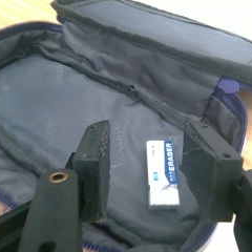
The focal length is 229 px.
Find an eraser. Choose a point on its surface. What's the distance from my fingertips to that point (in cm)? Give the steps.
Where the fingertips would meet: pixel (145, 143), depth ≈ 11.2 cm
Eraser: pixel (163, 173), depth ≈ 13.8 cm
Forward = object depth - fingertip depth = 13.8 - 11.2 = 2.6 cm
Right of the fingertips ≈ 1.3 cm
Down from the fingertips ≈ 2.0 cm
Distance = sqrt(forward^2 + right^2 + down^2) = sqrt(2.6^2 + 1.3^2 + 2.0^2) = 3.5 cm
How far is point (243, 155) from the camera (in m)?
0.165
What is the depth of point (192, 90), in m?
0.167
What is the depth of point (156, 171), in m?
0.139
